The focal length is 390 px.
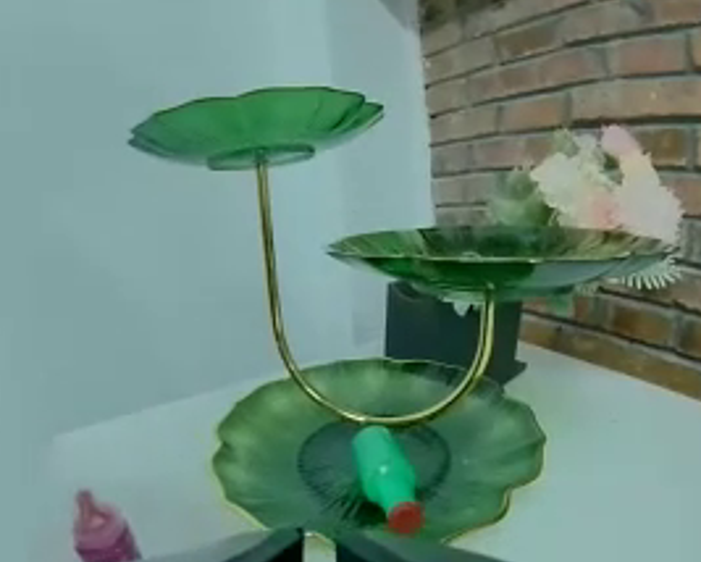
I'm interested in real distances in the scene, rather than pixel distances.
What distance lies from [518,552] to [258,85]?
31.25 inches

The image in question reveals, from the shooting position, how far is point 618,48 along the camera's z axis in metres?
0.45

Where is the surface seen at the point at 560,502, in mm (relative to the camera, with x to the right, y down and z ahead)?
(155, 156, 244)

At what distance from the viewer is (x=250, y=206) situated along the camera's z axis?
0.73m

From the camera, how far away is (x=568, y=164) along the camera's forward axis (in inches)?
12.25

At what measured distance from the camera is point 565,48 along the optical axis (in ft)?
1.67

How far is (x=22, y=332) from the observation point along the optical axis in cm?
55.7

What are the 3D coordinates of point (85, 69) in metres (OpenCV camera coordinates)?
(-0.441, -0.372, 0.566)

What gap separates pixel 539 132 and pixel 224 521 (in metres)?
0.65

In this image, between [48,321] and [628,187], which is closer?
[628,187]

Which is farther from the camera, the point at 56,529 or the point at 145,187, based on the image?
the point at 145,187

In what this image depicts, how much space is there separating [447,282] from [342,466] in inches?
7.37

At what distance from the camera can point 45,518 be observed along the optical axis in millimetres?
238

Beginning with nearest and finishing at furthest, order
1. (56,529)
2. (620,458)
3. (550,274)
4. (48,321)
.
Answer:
1. (550,274)
2. (56,529)
3. (620,458)
4. (48,321)

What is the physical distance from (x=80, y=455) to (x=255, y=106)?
0.37 m

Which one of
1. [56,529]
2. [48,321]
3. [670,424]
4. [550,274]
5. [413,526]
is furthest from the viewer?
[48,321]

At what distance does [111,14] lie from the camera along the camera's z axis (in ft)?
1.87

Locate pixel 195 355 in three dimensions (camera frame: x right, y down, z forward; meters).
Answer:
(-0.296, 0.140, 0.717)

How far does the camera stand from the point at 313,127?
0.763 feet

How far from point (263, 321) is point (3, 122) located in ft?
1.94

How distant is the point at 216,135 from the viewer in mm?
215

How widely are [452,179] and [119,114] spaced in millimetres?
607

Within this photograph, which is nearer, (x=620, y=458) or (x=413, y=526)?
(x=413, y=526)
